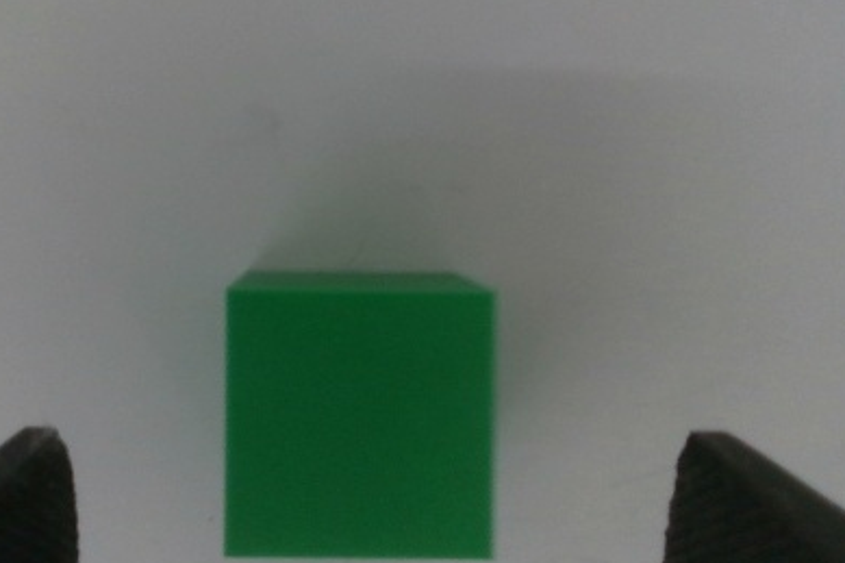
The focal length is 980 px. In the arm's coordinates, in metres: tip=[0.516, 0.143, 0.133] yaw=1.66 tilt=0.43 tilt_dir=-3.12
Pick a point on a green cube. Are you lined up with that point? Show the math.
Green cube: at (359, 348)
Going straight down, the gripper lands at: (339, 444)
Gap right in the picture ≈ 0.004 m
Gap up in the picture ≈ 0.018 m
Picture right, in the arm's axes = (cos(yaw), sin(yaw)) = (cos(1.66), sin(1.66)) = (-0.089, 0.996)
Picture up, in the arm's axes = (-sin(yaw), cos(yaw)) = (-0.996, -0.089)
Move = gap right × picture right + gap up × picture up = 0.004 × (-0.089, 0.996) + 0.018 × (-0.996, -0.089) = (-0.018, 0.002) m
Target = tip + move = (0.516, 0.143) + (-0.018, 0.002) = (0.498, 0.145) m
Distance to move = √((-0.018)² + 0.002²) = 0.018 m
Lined up (within 0.02 m)? 0.018 < 0.02, so yes
